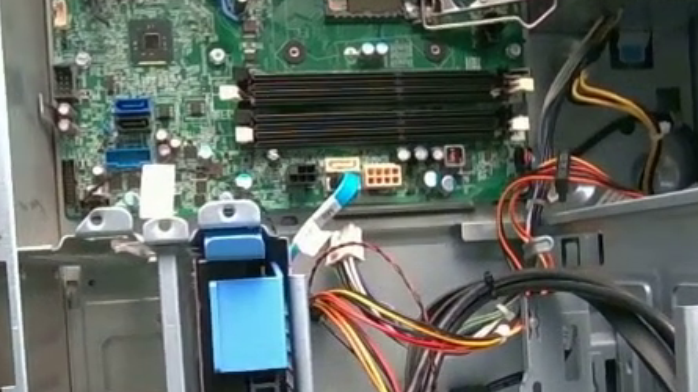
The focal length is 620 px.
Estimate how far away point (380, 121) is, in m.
0.31
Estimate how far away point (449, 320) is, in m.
0.29
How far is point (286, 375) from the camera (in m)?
0.18
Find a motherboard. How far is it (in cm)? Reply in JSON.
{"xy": [237, 38], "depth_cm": 31.1}
